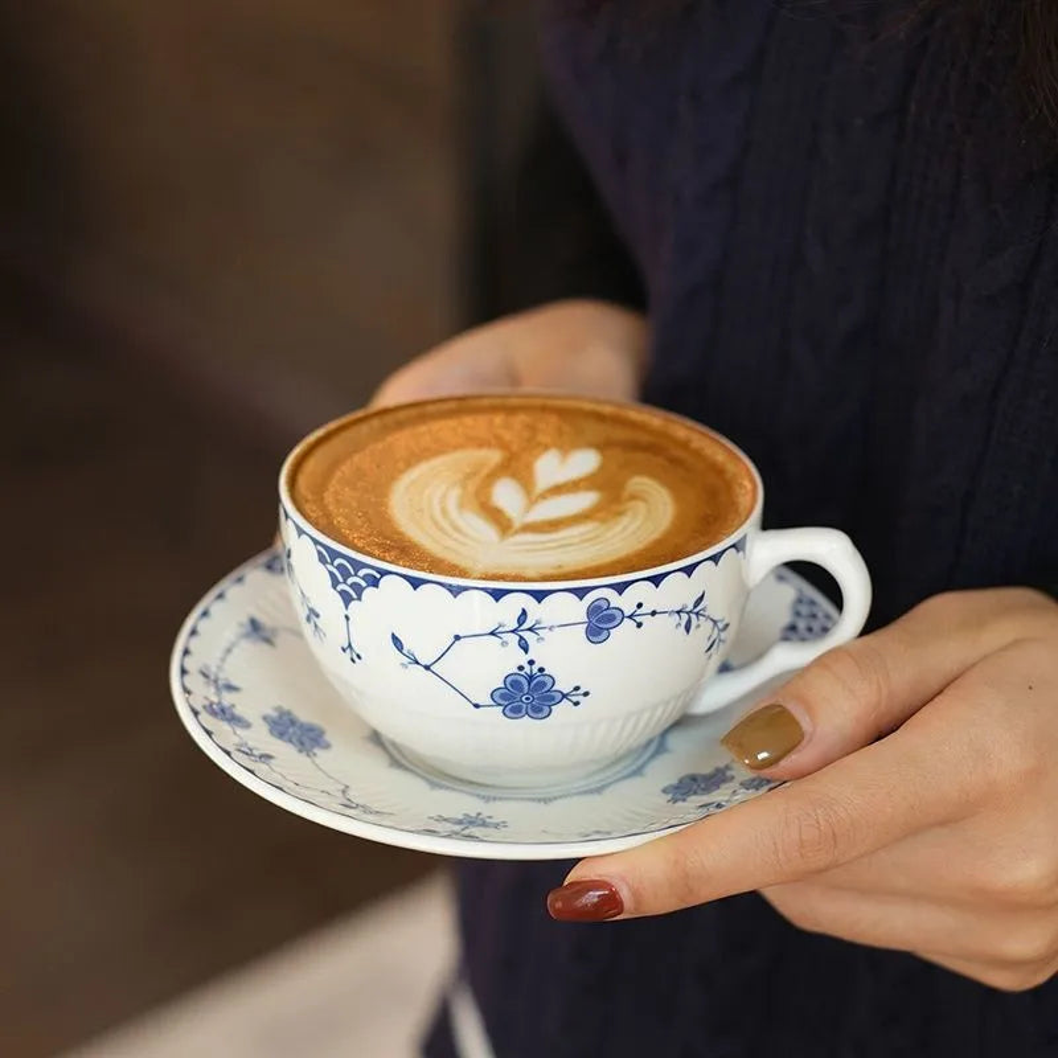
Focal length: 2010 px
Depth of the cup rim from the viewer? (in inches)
15.1 in

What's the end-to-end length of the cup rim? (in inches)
3.8 in

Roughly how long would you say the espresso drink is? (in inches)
3.9 in

